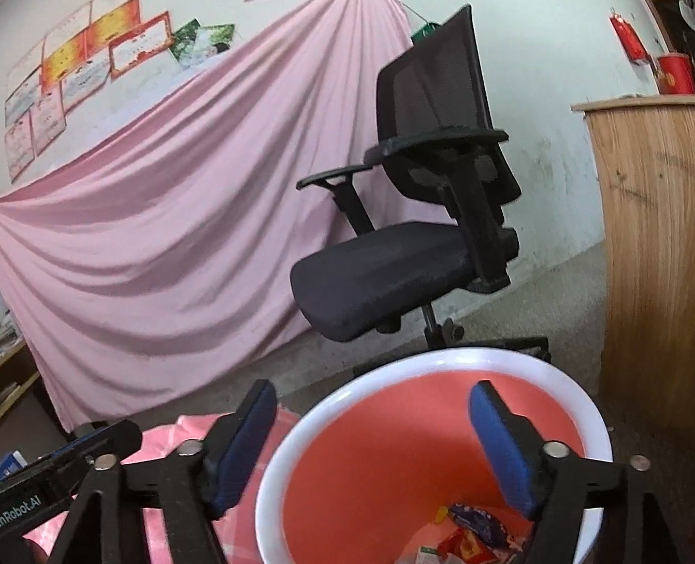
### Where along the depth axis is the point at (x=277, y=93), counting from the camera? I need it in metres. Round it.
0.89 metres

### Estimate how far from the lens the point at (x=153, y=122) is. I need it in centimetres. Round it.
82 centimetres

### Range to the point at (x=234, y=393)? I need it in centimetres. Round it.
115 centimetres

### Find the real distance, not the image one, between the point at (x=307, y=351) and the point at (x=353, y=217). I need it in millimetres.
536 millimetres

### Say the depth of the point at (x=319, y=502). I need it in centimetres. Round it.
25 centimetres

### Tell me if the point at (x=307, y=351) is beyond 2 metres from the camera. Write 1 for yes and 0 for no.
0

